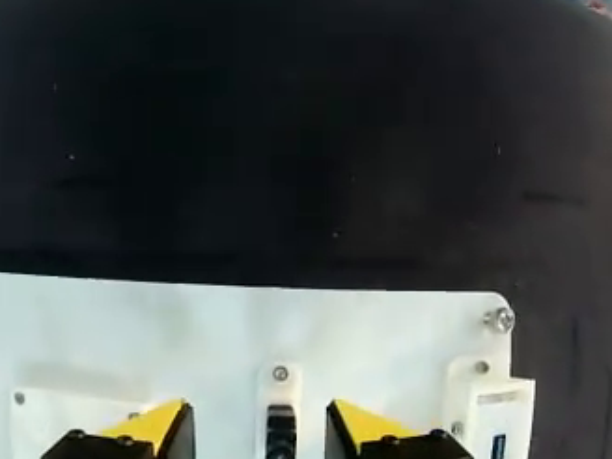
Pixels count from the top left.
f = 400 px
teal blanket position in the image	not in this picture
depth of the board @ (73,334)	0.12 m
white socket block position in the image	(504,422)
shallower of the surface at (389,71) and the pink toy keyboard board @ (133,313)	not in the image
depth of the surface at (142,191)	0.15 m
